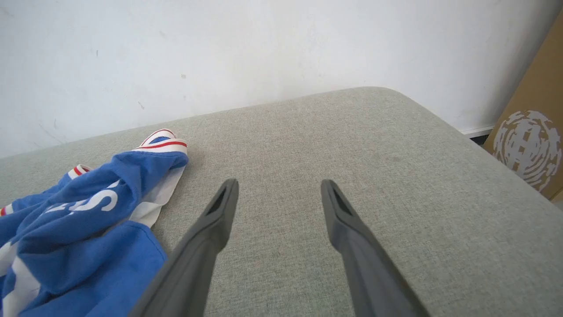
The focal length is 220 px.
**What is the depth value of pixel x=406, y=268? Roughly is fine.**
That's 164 millimetres.

**Please tell me the depth of pixel x=188, y=28 as seen from the camera. Roughly is fine.**
424 millimetres from the camera.

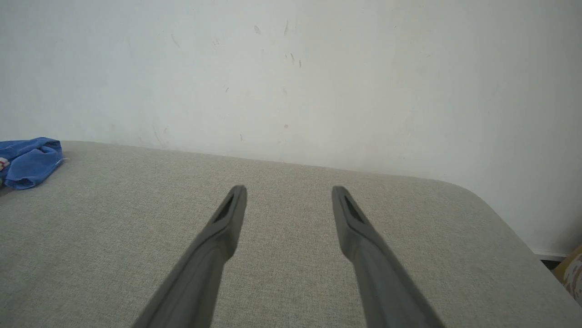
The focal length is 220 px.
**What is the depth value of pixel x=141, y=289? Roughly is fine.**
That's 225 millimetres.

**Please tell me the depth of pixel x=62, y=13 as seen from the camera. Roughly is fine.**
514 millimetres from the camera.

